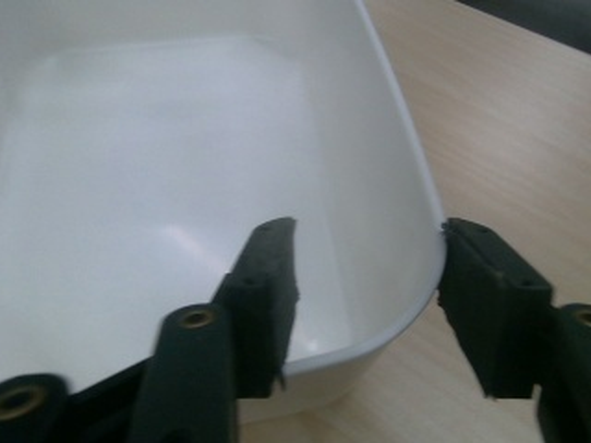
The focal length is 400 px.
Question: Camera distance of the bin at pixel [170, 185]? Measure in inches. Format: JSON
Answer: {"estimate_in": 9.1}

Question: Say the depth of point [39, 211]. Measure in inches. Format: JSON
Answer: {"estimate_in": 8.9}

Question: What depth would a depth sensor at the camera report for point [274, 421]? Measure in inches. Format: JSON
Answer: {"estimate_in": 6.6}

